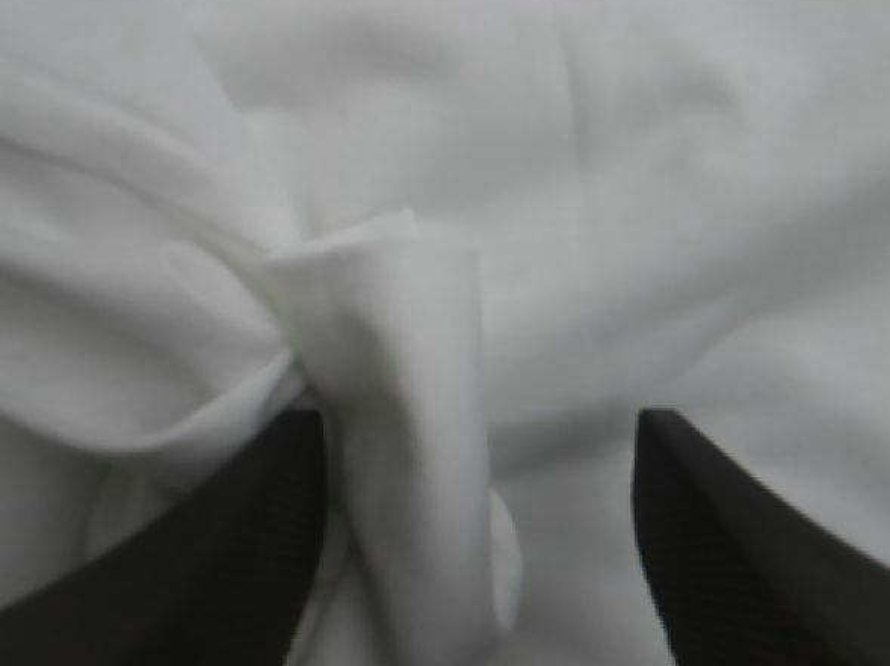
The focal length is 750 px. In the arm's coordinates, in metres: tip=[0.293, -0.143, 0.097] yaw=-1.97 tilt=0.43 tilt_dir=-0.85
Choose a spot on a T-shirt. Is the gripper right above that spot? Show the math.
T-shirt: pixel (395, 334)
Spot straight below the gripper: (469, 442)
Gap right in the image ≈ -0.013 m
Gap up in the image ≈ 0.021 m
Image right, in the arm's axes = (cos(yaw), sin(yaw)) = (cos(-1.97), sin(-1.97)) = (-0.389, -0.921)
Image up, in the arm's axes = (-sin(yaw), cos(yaw)) = (0.921, -0.389)
Move = gap right · image right + gap up · image up = -0.013 · (-0.389, -0.921) + 0.021 · (0.921, -0.389) = (0.024, 0.004) m
New position = tip + move = (0.293, -0.143) + (0.024, 0.004) = (0.317, -0.139) m
Length of the move = √(0.024² + 0.004²) = 0.024 m
Lined up (within 0.02 m)? 0.024 ≥ 0.02, so no
